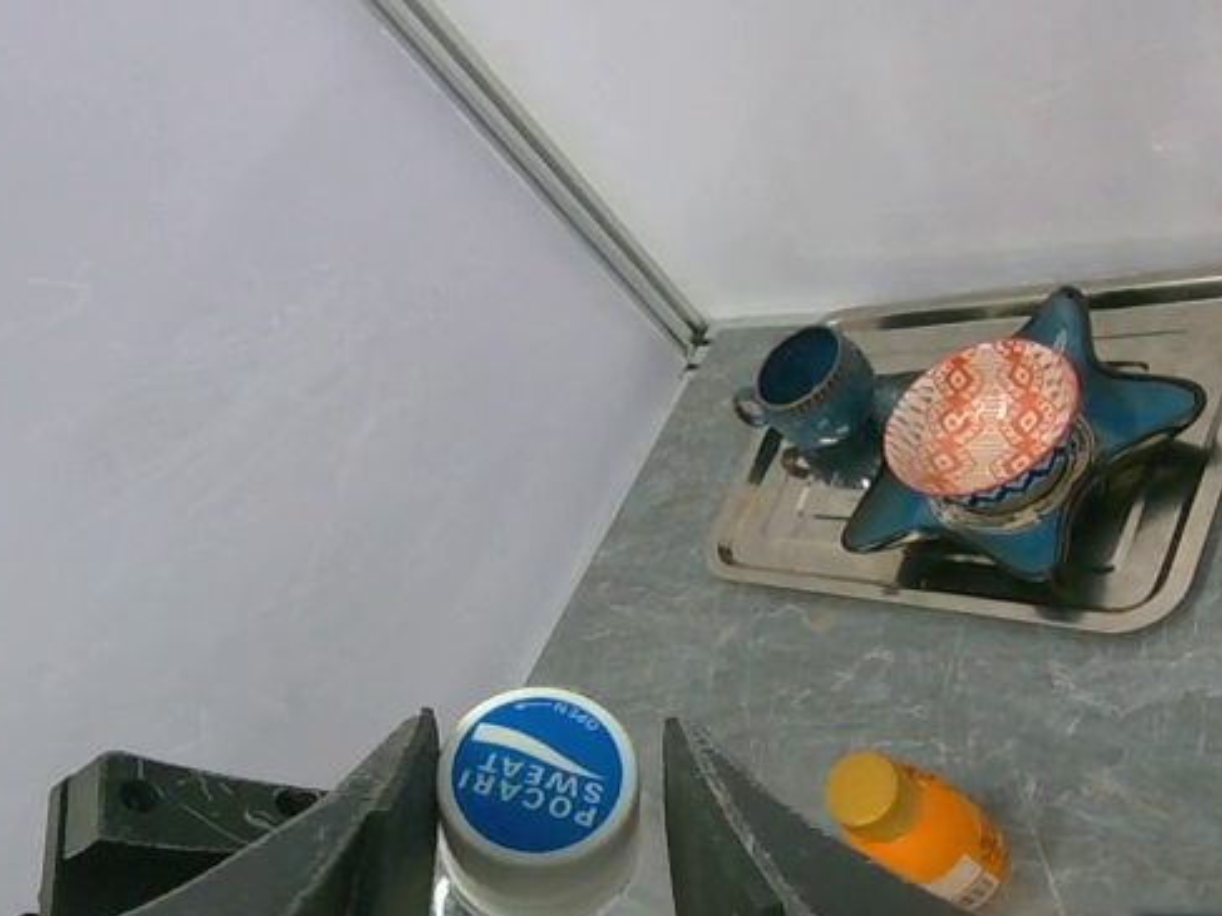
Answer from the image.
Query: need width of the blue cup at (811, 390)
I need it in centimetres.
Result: Just about 8.2 centimetres.
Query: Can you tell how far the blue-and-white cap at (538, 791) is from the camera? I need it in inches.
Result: 5.4 inches.
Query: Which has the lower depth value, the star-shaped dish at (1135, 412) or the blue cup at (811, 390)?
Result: The star-shaped dish is nearer.
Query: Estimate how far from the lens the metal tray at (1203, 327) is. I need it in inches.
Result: That's 23.7 inches.
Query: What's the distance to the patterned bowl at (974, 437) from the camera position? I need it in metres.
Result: 0.647 metres, roughly.
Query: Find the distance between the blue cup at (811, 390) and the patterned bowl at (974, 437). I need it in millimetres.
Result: My estimate is 151 millimetres.
